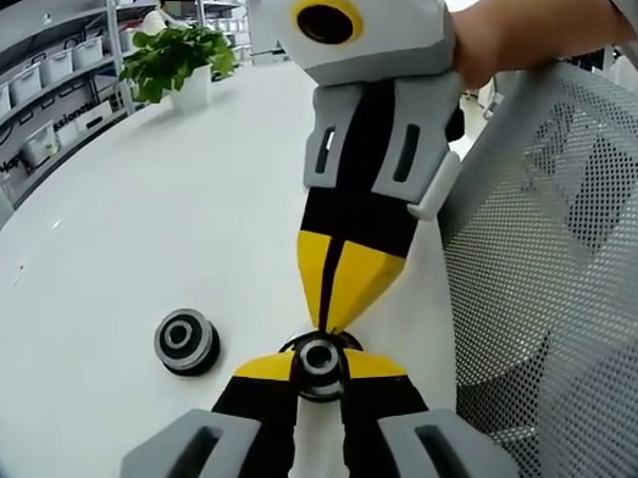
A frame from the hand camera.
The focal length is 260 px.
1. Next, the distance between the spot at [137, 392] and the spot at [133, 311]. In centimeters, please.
7.0
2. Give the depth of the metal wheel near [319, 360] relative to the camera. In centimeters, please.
12.4
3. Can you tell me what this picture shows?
Two grippers with yellow-and-black fingers meet at a small round black and silver part over a white table, with a similar part to the left, a potted plant and shelves behind, and a grey mesh surface on the right.
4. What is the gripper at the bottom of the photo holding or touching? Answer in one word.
Wheel
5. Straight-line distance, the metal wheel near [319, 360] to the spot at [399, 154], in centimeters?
10.6
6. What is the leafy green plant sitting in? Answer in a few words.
A white pot
